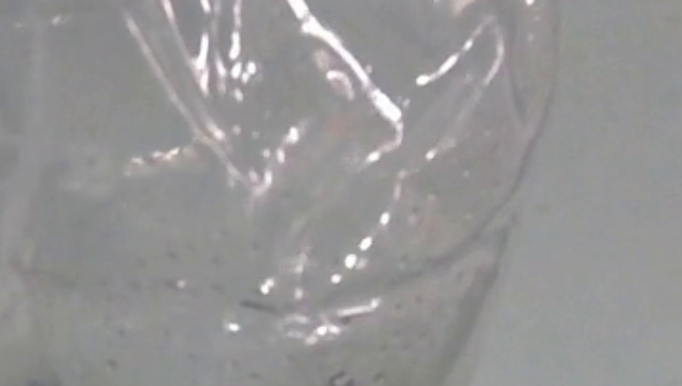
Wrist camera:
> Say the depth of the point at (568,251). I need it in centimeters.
About 29.7 centimeters
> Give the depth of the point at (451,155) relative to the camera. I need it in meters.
About 0.313 meters
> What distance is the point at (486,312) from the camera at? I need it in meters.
About 0.299 meters
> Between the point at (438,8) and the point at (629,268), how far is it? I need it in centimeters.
About 11.5 centimeters
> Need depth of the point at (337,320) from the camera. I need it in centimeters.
About 30.9 centimeters
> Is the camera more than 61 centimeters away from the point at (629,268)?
No
